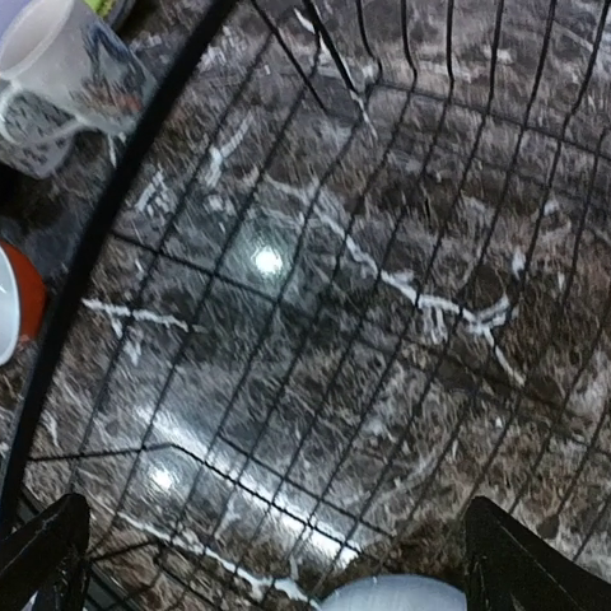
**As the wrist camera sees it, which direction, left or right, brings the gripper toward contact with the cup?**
Left

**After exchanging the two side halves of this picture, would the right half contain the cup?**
Yes

